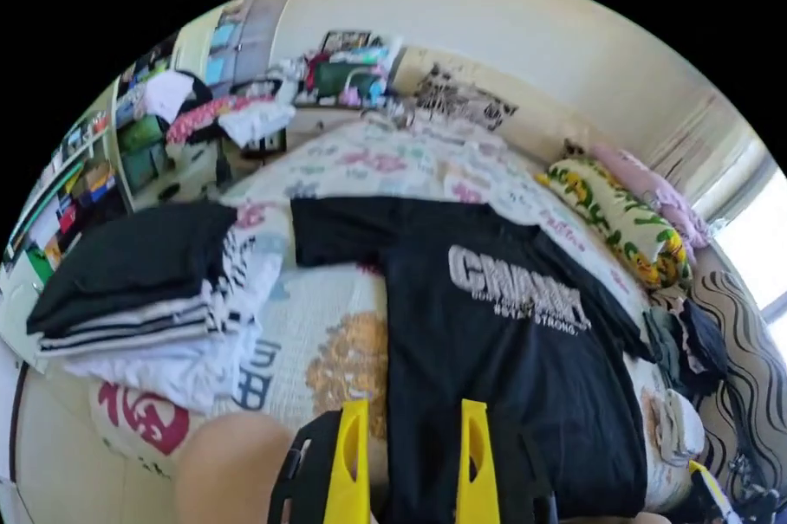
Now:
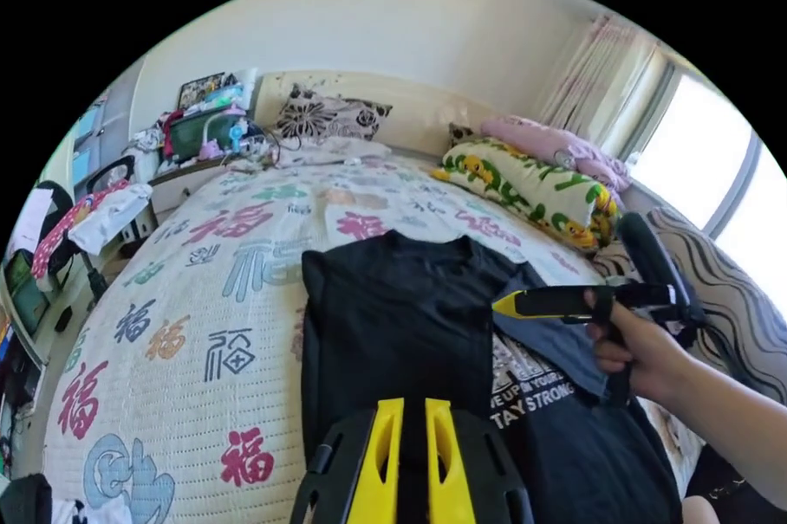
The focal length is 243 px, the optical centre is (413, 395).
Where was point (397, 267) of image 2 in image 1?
[482, 224]
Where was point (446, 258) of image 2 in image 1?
[517, 231]
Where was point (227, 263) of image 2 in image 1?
[373, 190]
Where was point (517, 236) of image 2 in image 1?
[585, 244]
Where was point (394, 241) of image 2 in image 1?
[486, 210]
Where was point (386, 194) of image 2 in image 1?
[492, 180]
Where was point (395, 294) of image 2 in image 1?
[476, 236]
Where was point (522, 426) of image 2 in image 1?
[527, 323]
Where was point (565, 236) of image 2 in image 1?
[633, 266]
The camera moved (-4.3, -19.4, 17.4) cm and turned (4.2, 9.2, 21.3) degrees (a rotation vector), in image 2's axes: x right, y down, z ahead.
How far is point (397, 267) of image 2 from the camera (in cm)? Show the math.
In image 1: (482, 224)
Lens distortion: too large to triangulate
Depth ~ 36.8 cm
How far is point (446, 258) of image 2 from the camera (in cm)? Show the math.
In image 1: (517, 231)
Lens distortion: too large to triangulate
Depth ~ 42.2 cm
